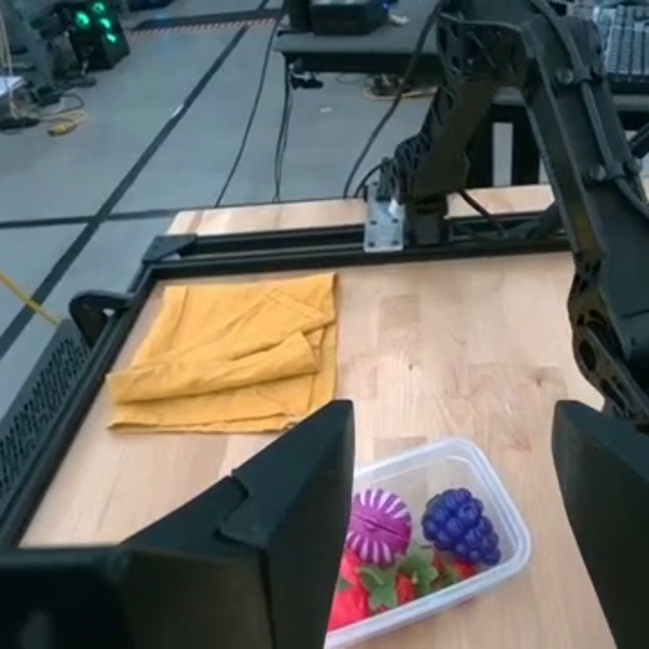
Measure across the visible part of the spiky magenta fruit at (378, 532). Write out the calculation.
True size ~ 5.5 cm
Edge pixels: (373, 565), (386, 490)
Size in the image = sqrt((386 - 373)**2 + (565 - 490)**2) = 76 px
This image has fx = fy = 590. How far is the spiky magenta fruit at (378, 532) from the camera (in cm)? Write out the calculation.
Distance from the camera = focal length * true size / size in the image = 590 * 5.5 / 76 = 42.7 cm
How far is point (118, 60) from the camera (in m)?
4.735
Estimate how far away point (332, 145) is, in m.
3.128
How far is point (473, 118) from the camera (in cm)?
54.5
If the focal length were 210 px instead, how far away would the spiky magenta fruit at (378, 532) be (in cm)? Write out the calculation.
Distance from the camera = focal length * true size / size in the image = 210 * 5.5 / 76 = 15.2 cm
